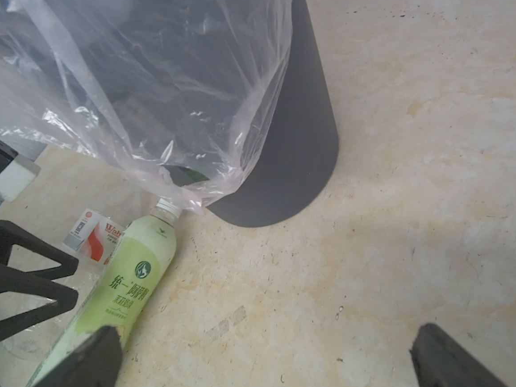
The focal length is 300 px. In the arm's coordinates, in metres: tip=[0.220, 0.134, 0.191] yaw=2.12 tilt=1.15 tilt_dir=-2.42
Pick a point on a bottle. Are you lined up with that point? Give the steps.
Bottle: pixel (142, 257)
Going straight down, the gripper lands at: (360, 372)
Error right in the picture ≈ -0.202 m
Error up in the picture ≈ 0.094 m
Picture right, in the arm's axes = (cos(yaw), sin(yaw)) = (cos(2.12), sin(2.12)) = (-0.522, 0.853)
Picture up, in the arm's axes = (-sin(yaw), cos(yaw)) = (-0.853, -0.522)
Move = error right × picture right + error up × picture up = -0.202 × (-0.522, 0.853) + 0.094 × (-0.853, -0.522) = (0.025, -0.221) m
Target = tip + move = (0.220, 0.134) + (0.025, -0.221) = (0.245, -0.087) m
Distance to move = √(0.025² + (-0.221)²) = 0.222 m
Lined up (within 0.02 m)? 0.222 ≥ 0.02, so no
